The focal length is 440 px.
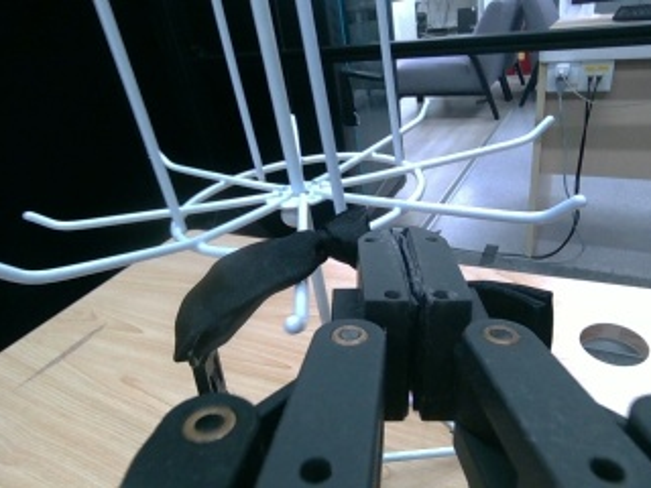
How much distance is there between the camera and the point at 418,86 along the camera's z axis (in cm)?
298.2

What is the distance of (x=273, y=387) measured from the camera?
363mm

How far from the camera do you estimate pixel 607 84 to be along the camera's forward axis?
1136mm

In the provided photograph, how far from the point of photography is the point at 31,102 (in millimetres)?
1041

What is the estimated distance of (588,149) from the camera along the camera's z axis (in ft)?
4.12

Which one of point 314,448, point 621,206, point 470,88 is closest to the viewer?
point 314,448

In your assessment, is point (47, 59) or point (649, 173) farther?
point (649, 173)

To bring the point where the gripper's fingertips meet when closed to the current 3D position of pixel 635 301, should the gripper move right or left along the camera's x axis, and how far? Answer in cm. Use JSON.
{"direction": "right", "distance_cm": 25.9}

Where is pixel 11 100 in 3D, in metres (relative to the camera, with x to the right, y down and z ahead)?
(-0.672, -0.308, 1.005)

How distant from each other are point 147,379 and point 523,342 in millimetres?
396

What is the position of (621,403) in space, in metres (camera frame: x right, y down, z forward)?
(0.207, 0.112, 0.291)

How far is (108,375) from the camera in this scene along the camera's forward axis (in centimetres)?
41.5

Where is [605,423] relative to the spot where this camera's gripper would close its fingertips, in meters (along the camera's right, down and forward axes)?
(0.015, 0.015, -0.062)

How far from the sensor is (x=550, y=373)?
5.9cm

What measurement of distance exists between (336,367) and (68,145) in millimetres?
1258

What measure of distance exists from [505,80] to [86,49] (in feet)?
10.30

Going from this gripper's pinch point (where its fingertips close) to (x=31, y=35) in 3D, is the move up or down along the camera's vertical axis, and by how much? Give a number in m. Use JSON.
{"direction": "up", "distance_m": 0.469}

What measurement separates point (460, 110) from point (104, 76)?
2735 millimetres

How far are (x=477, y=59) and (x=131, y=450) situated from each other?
3.01 metres

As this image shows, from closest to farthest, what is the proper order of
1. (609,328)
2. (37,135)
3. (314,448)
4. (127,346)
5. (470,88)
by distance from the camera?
(314,448)
(609,328)
(127,346)
(37,135)
(470,88)

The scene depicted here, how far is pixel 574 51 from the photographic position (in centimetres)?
112.1

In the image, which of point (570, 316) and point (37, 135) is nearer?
point (570, 316)

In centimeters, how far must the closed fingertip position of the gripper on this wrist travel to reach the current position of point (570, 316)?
33.2

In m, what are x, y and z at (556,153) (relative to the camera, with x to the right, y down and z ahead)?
(0.719, -0.282, 1.316)

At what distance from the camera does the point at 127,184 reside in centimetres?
128.1

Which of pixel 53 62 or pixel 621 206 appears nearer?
pixel 53 62

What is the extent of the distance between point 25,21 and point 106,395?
3.259 ft
